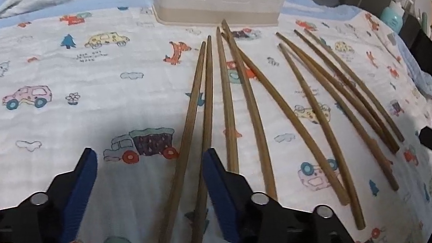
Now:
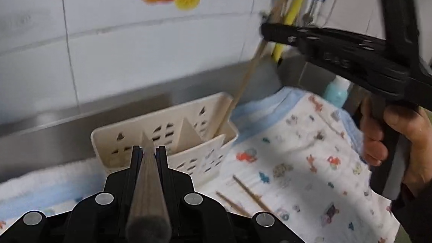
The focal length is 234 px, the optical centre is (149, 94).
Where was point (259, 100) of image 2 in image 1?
[317, 4]
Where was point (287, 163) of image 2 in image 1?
[348, 47]
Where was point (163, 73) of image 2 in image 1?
out of view
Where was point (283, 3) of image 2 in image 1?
out of view
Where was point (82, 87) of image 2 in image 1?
out of view
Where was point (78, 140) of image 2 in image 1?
out of view
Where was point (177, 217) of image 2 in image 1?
on the gripper
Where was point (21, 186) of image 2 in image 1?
out of view
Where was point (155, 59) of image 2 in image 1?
out of view
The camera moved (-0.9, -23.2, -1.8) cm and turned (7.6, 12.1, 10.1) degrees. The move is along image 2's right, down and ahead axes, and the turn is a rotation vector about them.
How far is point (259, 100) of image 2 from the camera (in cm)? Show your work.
Same point in image 1: (317, 4)
Lens distortion: too large to triangulate
Estimated depth ≈ 54.6 cm
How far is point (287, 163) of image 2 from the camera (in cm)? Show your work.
Same point in image 1: (348, 47)
Lens distortion: too large to triangulate
Estimated depth ≈ 39.1 cm
